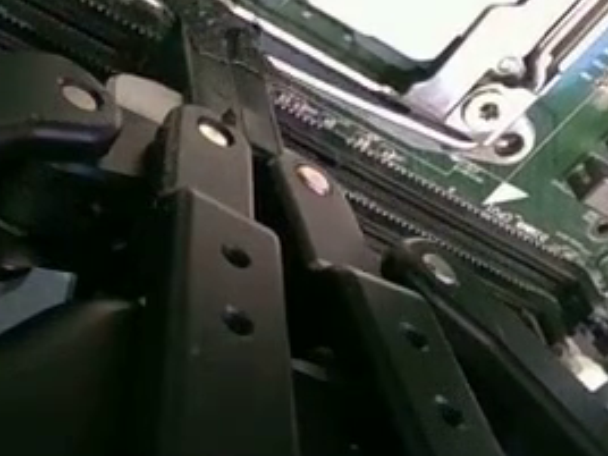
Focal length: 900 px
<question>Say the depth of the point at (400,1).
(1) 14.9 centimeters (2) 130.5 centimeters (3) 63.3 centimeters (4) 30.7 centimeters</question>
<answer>1</answer>
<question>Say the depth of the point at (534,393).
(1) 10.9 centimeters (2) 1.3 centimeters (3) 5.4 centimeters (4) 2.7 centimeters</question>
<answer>1</answer>
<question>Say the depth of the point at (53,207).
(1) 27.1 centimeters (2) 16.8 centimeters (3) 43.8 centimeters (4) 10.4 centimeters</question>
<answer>4</answer>
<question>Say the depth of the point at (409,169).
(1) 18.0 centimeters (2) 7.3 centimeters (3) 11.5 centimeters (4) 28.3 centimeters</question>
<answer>1</answer>
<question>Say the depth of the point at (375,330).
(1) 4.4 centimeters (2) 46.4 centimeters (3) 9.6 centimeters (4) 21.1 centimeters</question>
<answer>3</answer>
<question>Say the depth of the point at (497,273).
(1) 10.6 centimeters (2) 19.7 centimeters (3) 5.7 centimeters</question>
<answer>2</answer>
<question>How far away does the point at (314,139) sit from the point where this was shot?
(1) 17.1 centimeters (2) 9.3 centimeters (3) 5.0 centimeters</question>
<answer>1</answer>
